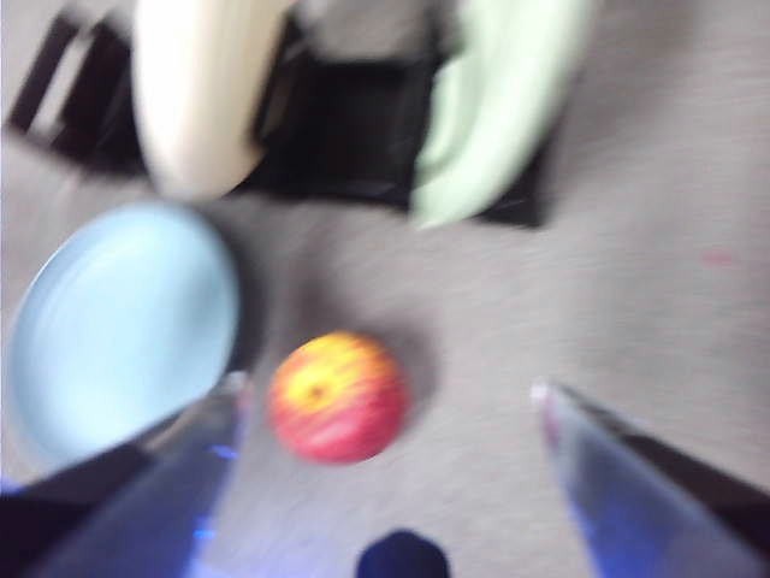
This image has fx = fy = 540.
is the apple thinner than 11 centimetres across
(yes/no)
Yes
Compare the depth of the apple and the plate. Which is farther?
It's the plate.
